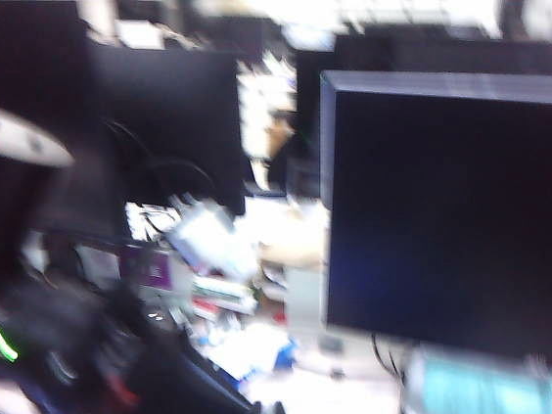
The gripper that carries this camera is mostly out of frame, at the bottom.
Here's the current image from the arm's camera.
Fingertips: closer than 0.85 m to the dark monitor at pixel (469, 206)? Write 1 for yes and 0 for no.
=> 1
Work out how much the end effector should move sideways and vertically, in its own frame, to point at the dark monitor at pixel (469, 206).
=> right by 0.176 m, then down by 0.146 m
